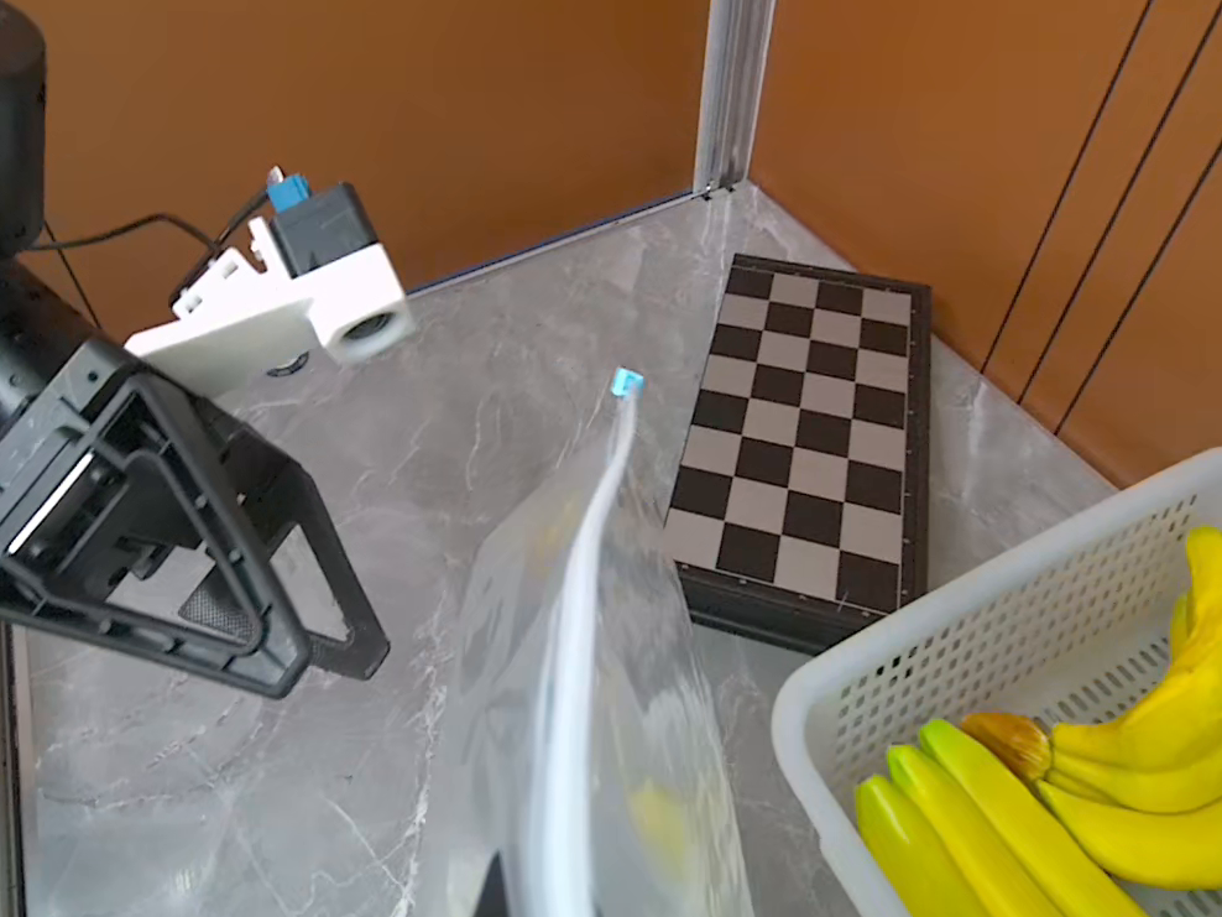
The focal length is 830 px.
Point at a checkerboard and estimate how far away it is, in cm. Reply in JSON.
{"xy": [799, 496], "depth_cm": 54.7}
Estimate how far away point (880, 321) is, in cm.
65.4
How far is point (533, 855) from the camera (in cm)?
8.6
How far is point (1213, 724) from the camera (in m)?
0.387
